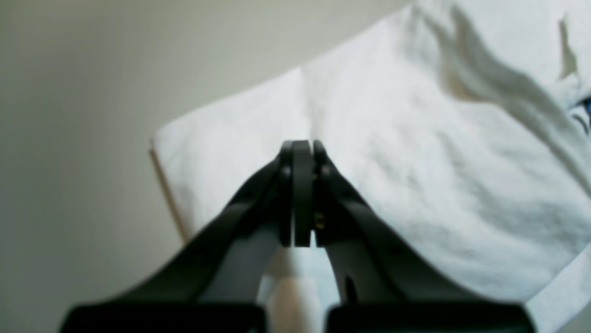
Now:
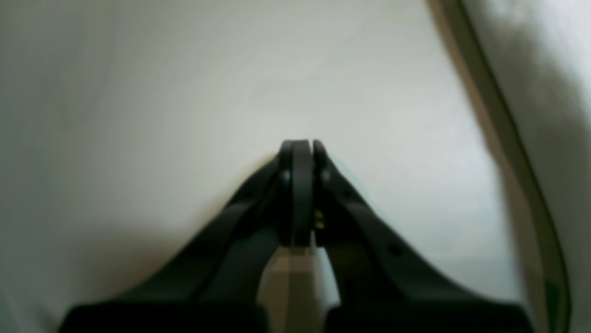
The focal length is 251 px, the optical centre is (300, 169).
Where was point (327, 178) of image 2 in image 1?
on the gripper
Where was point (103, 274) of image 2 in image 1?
out of view
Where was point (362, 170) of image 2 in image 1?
hidden
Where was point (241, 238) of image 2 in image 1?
on the gripper
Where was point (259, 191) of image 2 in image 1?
on the gripper
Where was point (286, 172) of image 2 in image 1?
on the gripper
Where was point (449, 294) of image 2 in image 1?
on the gripper
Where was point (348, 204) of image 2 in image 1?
on the gripper
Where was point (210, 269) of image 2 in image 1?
on the gripper
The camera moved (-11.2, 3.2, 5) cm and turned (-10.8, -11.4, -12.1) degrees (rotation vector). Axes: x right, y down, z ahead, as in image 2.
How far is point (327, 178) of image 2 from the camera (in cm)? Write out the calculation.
Match in image 1: it moves with the camera, so can't triangulate
Depth by eye ≈ 9.5 cm
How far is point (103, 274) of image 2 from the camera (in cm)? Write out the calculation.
Match in image 1: out of view, so can't triangulate
Depth by eye ≈ 16.6 cm
